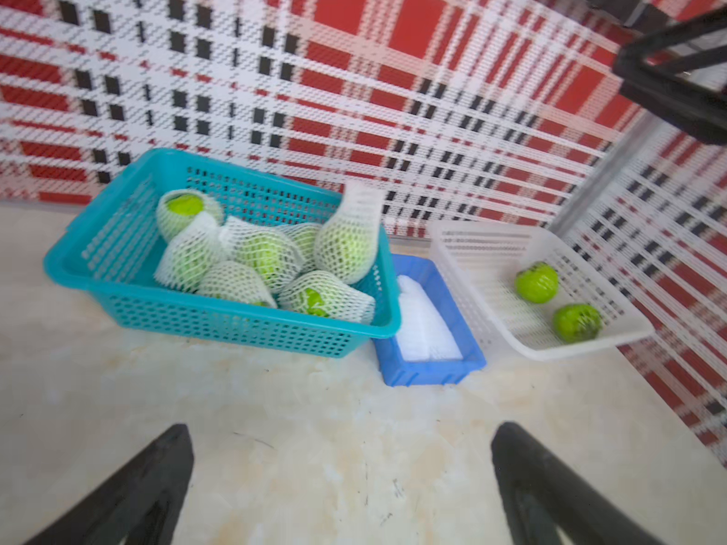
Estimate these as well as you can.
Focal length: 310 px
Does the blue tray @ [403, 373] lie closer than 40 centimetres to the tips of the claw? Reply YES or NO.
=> YES
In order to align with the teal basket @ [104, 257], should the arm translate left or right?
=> left
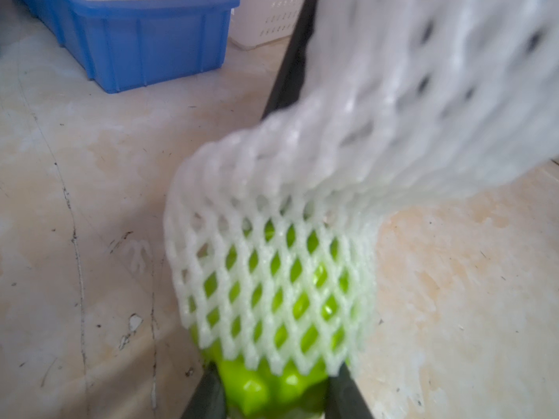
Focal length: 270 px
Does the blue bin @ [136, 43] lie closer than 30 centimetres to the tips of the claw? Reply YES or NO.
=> YES
